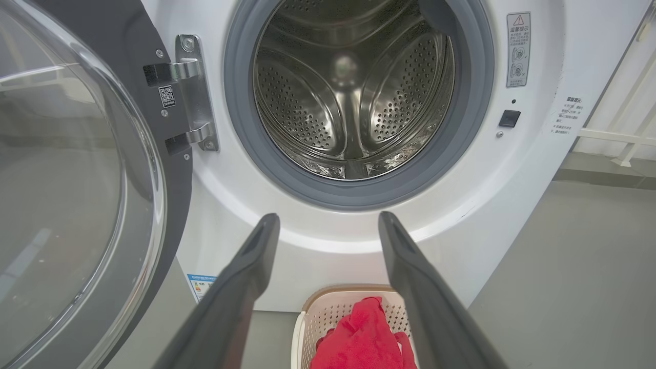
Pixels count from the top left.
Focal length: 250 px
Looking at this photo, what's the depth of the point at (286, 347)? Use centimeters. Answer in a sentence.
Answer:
The range from the camera to the point at (286, 347) is 51.0 centimeters.
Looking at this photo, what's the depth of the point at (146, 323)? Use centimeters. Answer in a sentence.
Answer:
The range from the camera to the point at (146, 323) is 49.8 centimeters.
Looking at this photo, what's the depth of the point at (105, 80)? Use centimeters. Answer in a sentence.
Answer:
The range from the camera to the point at (105, 80) is 17.7 centimeters.
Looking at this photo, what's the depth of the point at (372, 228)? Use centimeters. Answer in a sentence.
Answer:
The range from the camera to the point at (372, 228) is 43.8 centimeters.
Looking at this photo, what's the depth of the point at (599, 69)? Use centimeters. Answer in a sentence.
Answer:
The range from the camera to the point at (599, 69) is 25.7 centimeters.
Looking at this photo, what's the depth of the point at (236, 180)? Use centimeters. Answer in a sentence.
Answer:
The range from the camera to the point at (236, 180) is 40.2 centimeters.
